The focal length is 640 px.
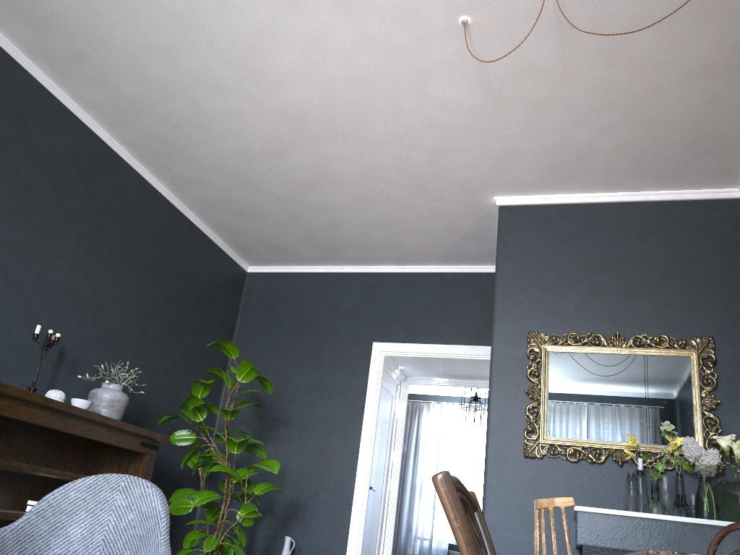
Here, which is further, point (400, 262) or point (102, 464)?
point (400, 262)

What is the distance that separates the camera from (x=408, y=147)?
13.1 feet

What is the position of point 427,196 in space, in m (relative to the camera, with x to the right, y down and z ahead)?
(0.41, -0.64, 4.54)

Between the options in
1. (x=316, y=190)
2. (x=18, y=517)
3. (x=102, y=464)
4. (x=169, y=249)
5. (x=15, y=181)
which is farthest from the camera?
(x=169, y=249)

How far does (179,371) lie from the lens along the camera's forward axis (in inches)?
202

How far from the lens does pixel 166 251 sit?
16.2 feet

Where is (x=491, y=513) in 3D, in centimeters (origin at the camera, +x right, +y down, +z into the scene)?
(70, 130, 368)

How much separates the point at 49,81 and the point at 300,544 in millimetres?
3730

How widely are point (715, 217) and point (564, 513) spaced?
10.4 ft

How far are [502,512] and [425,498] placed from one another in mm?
5919

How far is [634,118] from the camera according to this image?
3494 mm

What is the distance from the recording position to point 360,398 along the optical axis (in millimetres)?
5373

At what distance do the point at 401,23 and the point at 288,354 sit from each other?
132 inches

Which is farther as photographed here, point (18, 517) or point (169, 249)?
point (169, 249)

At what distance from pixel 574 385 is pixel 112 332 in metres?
3.04

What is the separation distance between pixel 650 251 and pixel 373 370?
239cm

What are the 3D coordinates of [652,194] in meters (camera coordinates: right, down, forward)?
(1.82, -0.60, 4.13)

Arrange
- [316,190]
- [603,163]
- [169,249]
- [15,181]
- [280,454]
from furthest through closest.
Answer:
[280,454], [169,249], [316,190], [603,163], [15,181]

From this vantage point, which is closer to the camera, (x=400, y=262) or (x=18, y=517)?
(x=18, y=517)

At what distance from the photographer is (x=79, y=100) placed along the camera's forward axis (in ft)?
13.0

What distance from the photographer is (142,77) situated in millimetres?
3687

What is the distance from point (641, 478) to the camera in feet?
11.0

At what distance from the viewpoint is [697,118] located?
3432mm
